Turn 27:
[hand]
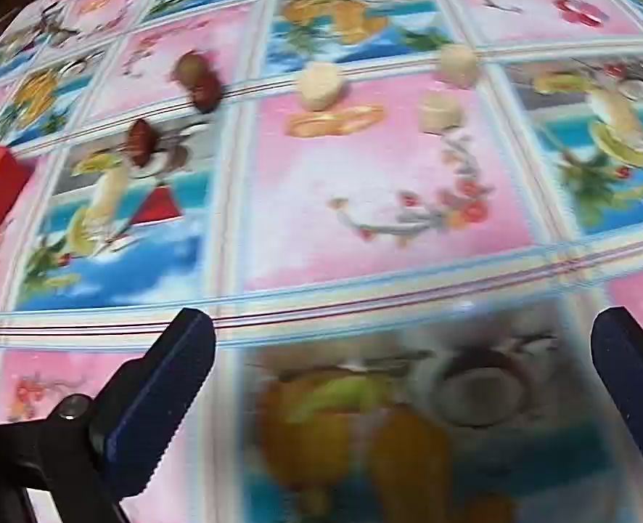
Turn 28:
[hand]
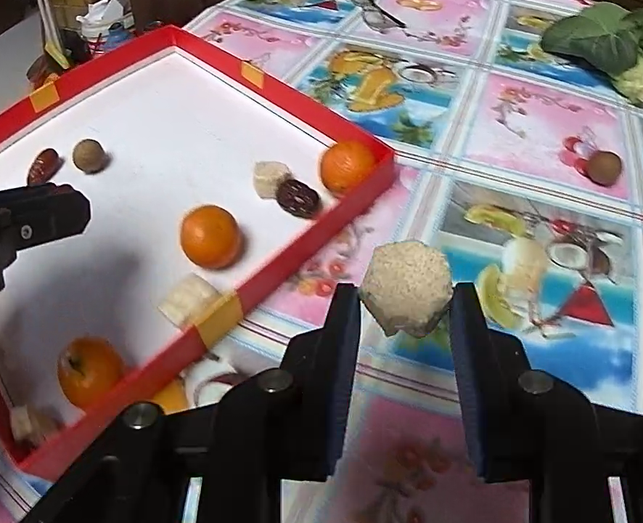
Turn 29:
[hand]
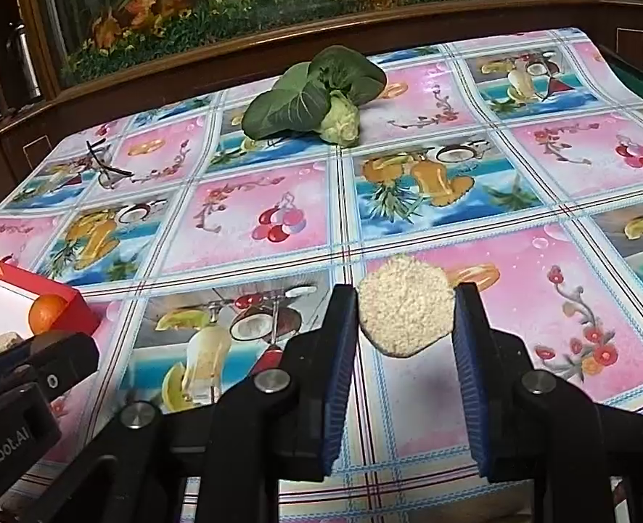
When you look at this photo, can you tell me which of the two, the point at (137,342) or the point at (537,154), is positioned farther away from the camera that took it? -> point at (537,154)
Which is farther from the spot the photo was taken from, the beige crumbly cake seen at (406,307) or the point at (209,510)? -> beige crumbly cake seen at (406,307)
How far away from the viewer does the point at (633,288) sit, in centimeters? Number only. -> 18.6
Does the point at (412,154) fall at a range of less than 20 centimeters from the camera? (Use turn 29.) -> No
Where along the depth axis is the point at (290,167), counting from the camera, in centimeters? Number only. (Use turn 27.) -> 20.8
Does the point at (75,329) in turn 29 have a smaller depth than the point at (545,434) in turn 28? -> No
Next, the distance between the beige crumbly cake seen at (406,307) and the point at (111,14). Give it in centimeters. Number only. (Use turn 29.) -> 138.1
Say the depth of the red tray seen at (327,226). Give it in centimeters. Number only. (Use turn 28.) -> 22.3
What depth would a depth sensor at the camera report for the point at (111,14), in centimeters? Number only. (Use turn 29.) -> 108.9
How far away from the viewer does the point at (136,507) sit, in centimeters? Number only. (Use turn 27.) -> 13.8
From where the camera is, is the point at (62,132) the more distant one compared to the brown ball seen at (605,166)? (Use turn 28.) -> Yes
